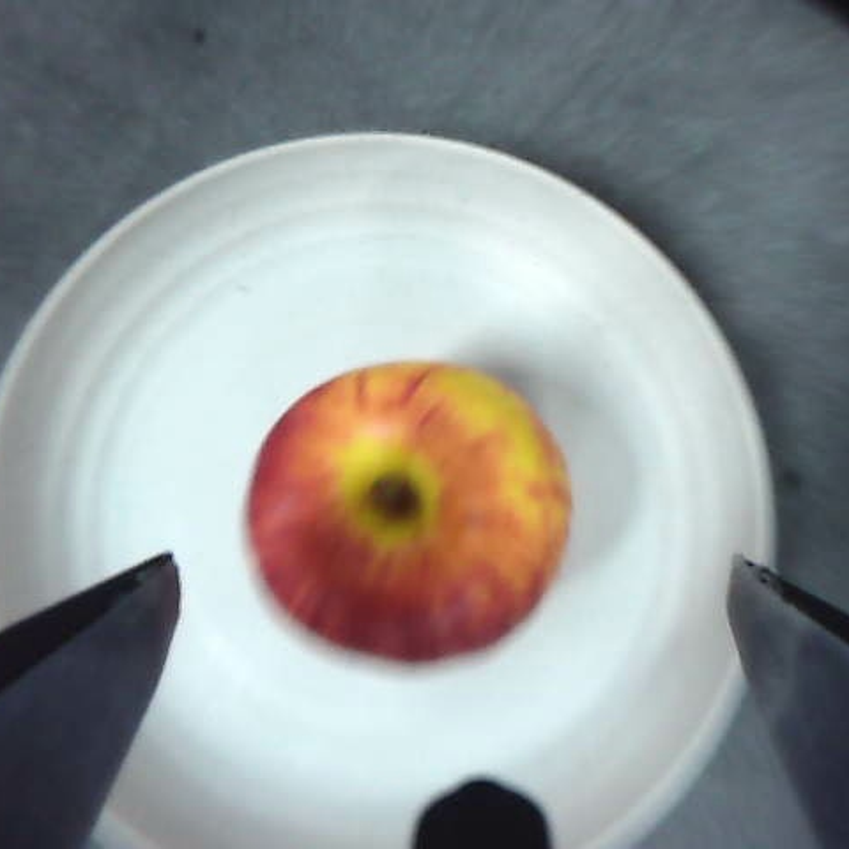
apple pixel: (407, 510)
